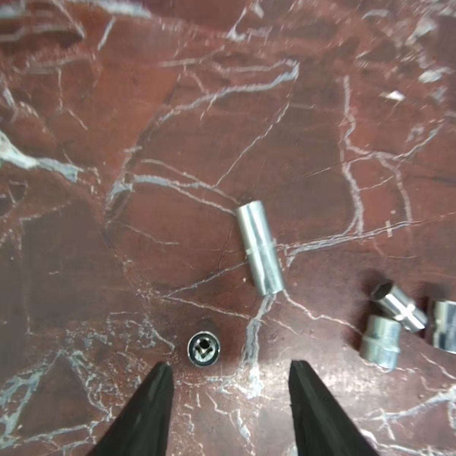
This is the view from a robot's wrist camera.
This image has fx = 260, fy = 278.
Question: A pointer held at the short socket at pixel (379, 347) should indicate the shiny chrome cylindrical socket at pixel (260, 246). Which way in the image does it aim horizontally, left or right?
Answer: Left

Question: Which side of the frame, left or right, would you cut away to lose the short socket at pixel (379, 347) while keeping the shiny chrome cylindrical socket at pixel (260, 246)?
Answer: Right

